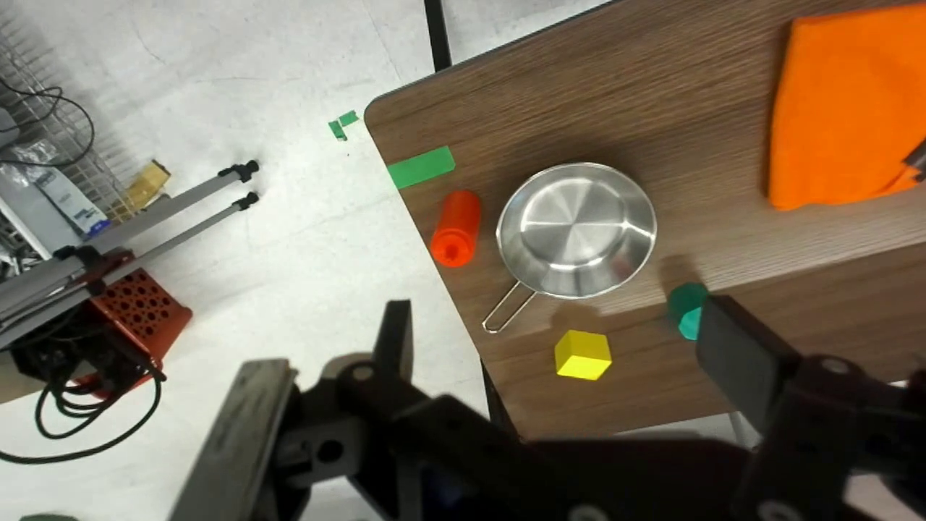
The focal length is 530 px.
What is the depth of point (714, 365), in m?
0.153
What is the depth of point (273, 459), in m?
0.093
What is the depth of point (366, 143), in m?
1.216
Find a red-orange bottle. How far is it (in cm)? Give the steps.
Position in the image: (457, 226)
Edges: (437, 224), (478, 233)
Size in pixels = sqrt((478 - 437)^2 + (233 - 224)^2) = 42 px
Real size ≈ 3.3 cm
Distance = focal length * real size / size in pixels = 530 * 3.3 / 42 = 41.6 cm
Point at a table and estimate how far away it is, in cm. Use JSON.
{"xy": [694, 95], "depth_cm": 42.0}
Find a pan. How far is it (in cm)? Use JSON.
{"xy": [576, 231], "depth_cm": 49.0}
